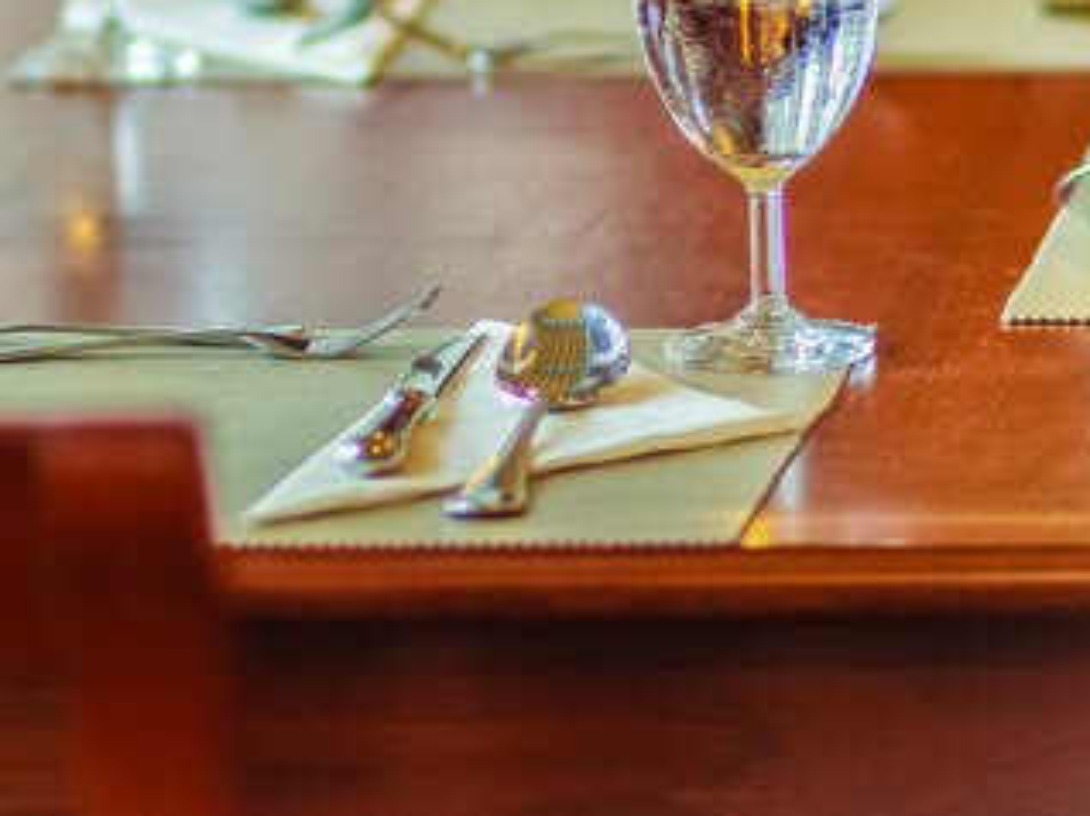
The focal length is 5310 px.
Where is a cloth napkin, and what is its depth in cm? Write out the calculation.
Location: (553, 444)
Edge pixels: (245, 512), (800, 416)
Span in pixels = sqrt((800 - 245)**2 + (512 - 416)**2) = 563 px
True span ~ 15.9 cm
Depth = focal length * true span / span in pixels = 5310 * 15.9 / 563 = 150.0 cm
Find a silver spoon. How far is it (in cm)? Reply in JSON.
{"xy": [80, 337], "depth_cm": 163.8}
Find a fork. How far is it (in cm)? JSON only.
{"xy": [224, 334], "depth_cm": 161.1}
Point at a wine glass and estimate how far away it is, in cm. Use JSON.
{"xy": [755, 49], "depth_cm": 156.1}
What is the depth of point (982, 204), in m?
1.774
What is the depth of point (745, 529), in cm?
142.5
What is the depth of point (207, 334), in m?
1.613
